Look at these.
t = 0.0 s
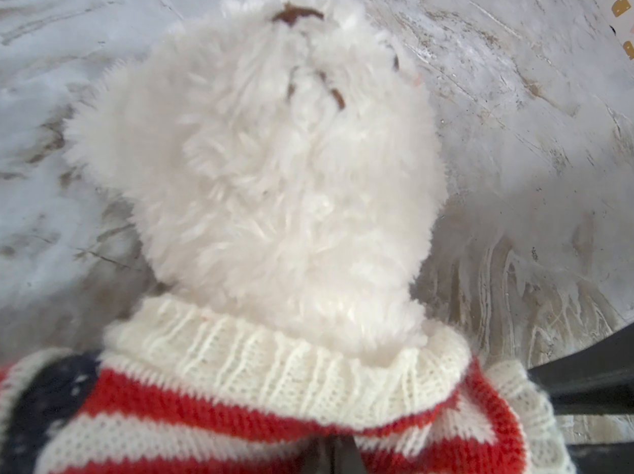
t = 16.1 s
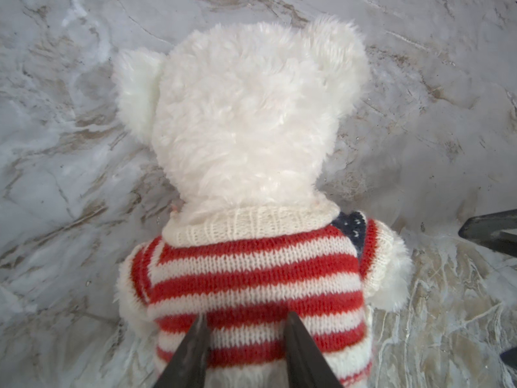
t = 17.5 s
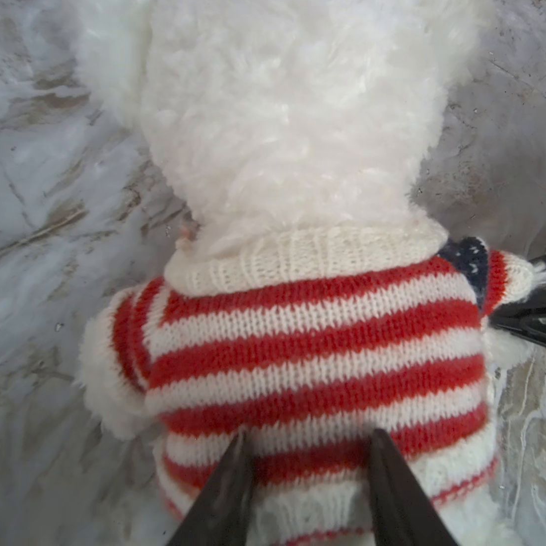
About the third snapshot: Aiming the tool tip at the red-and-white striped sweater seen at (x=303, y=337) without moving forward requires 0.1 cm left and 2.9 cm up.
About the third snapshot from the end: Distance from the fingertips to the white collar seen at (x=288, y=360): 3.2 cm.
